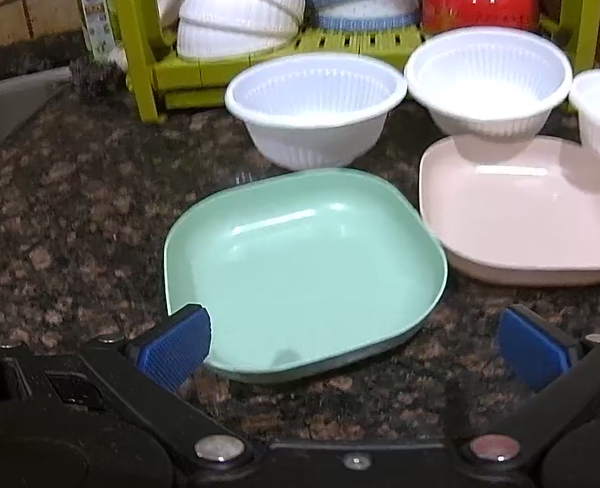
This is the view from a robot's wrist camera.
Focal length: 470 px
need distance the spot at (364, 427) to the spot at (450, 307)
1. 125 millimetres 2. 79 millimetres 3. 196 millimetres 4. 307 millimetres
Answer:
2
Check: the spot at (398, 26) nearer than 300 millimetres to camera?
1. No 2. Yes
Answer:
1
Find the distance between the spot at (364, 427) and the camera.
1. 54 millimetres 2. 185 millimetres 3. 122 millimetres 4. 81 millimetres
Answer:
2
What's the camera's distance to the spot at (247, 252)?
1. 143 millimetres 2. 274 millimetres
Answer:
2
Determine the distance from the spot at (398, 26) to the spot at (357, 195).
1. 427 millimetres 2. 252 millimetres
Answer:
2
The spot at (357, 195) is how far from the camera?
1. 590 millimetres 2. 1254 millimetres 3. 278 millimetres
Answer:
3
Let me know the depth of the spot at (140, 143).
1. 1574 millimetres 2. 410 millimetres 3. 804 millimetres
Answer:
2
